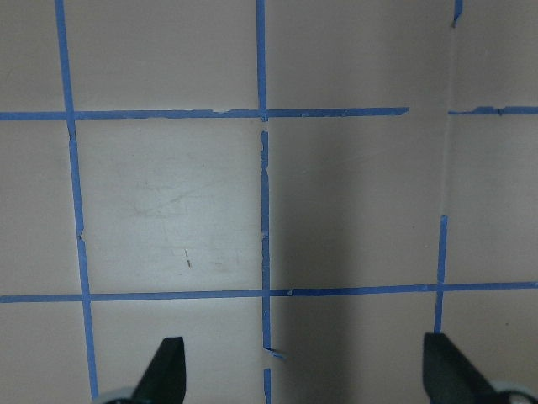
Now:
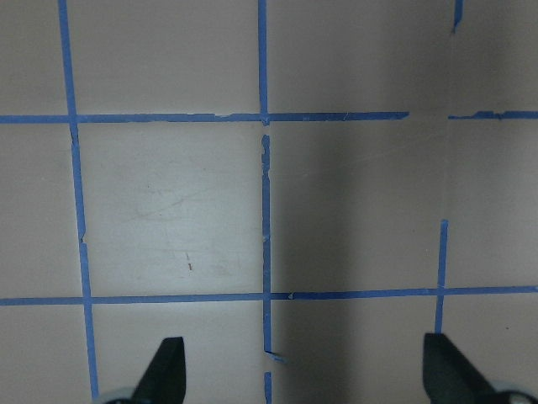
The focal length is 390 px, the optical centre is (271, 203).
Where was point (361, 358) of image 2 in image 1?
[361, 354]
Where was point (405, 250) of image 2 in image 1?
[405, 246]
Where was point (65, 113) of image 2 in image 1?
[63, 109]
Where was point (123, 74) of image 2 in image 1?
[121, 70]
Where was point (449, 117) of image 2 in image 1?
[449, 112]
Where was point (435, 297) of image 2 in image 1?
[434, 293]
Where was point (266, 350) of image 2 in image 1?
[265, 347]
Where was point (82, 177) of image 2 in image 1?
[80, 173]
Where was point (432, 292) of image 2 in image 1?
[431, 288]
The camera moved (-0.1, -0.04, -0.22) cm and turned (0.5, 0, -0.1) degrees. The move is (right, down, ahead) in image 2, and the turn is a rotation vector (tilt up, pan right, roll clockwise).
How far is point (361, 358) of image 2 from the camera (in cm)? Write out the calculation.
Match in image 1: (361, 354)
Lens distortion: small
Without the rotation = (361, 354) rotated by (-0.5, 0, 0.1) degrees = (361, 358)
Shift in x = 361 - 361 = 0 px, too small to triangulate
Estimated depth ~ 55.6 cm
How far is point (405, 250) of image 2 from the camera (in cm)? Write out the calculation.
Match in image 1: (405, 246)
Lens distortion: small
Without the rotation = (405, 246) rotated by (-0.5, 0, 0.1) degrees = (405, 250)
Shift in x = 405 - 405 = 0 px, too small to triangulate
Estimated depth ~ 53.3 cm
